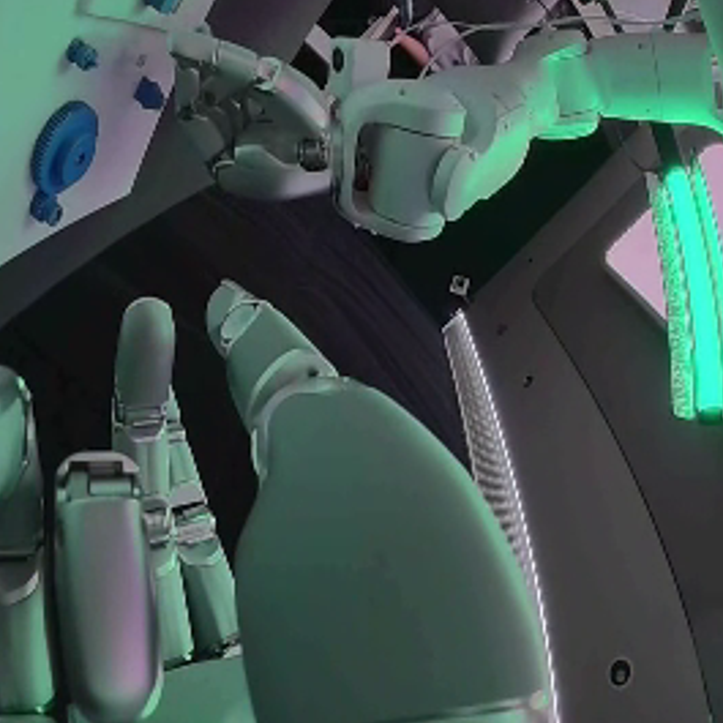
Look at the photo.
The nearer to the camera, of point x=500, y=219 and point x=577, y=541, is point x=577, y=541.
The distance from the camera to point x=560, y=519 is 1.51 m.
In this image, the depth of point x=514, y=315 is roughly 2.69 m.
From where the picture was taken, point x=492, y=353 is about 2.62 m away.
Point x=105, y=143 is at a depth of 0.25 m.
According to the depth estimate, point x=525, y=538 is 1.56 m from the camera.
